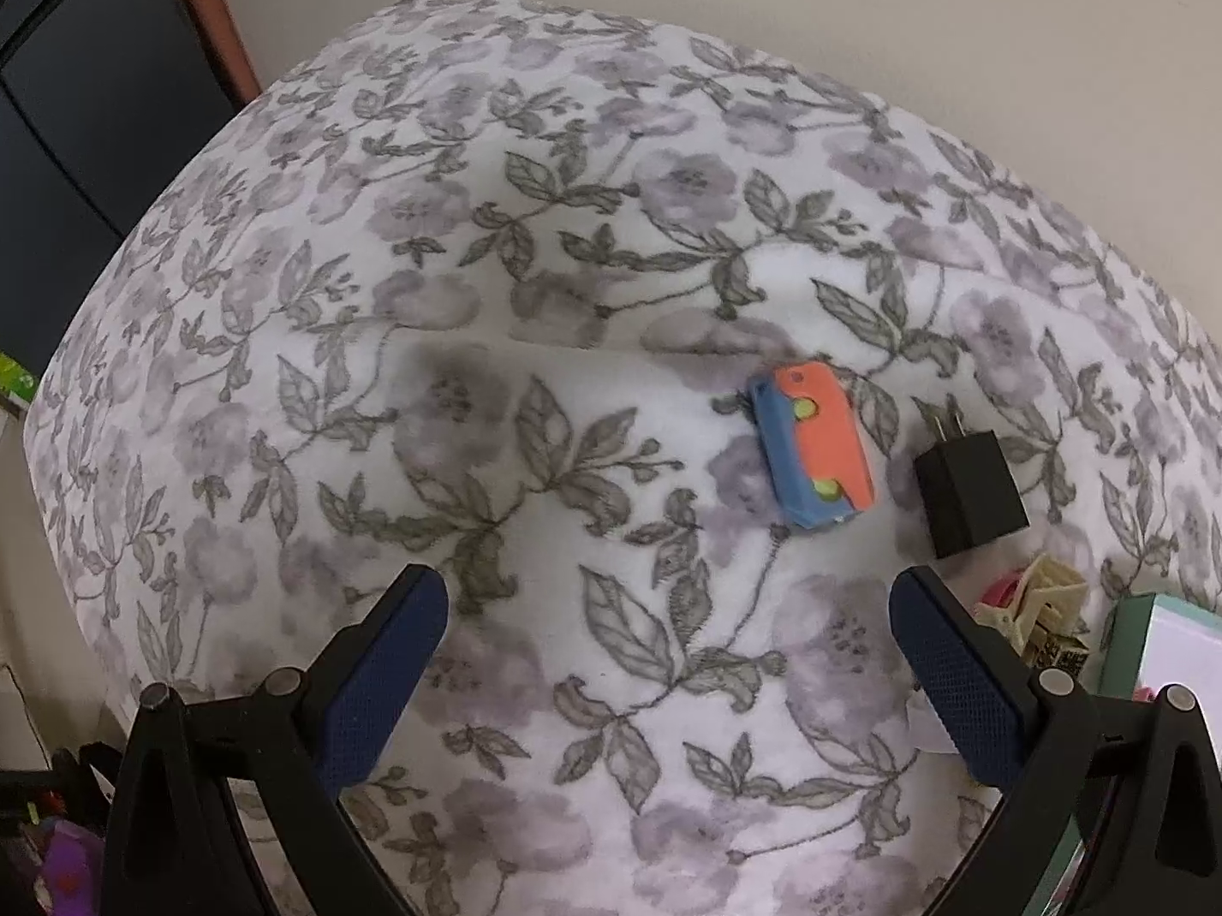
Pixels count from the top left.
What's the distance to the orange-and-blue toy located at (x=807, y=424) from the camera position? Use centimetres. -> 21.9
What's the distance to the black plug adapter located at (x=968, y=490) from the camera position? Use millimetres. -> 202
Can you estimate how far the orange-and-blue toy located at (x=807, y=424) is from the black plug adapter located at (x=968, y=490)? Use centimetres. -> 8.0
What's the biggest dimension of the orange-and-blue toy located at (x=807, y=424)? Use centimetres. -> 7.1
